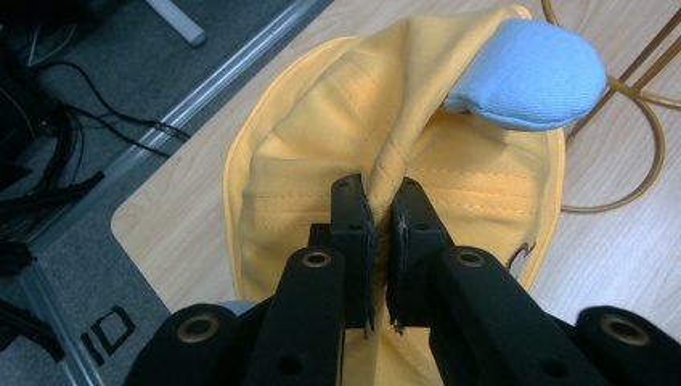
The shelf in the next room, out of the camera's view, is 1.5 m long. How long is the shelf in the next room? The shelf in the next room is 1.5 m long.
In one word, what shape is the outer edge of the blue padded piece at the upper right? Rounded
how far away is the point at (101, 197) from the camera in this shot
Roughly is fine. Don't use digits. One thousand one hundred ninety-six millimetres.
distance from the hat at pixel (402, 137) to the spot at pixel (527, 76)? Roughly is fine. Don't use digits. Thirty-seven millimetres.
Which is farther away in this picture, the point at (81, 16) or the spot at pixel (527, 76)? The point at (81, 16).
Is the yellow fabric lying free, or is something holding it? Pinched between the gripper's jaws
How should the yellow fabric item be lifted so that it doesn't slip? Pinch a thick fold of the cloth firmly and lift it slowly.
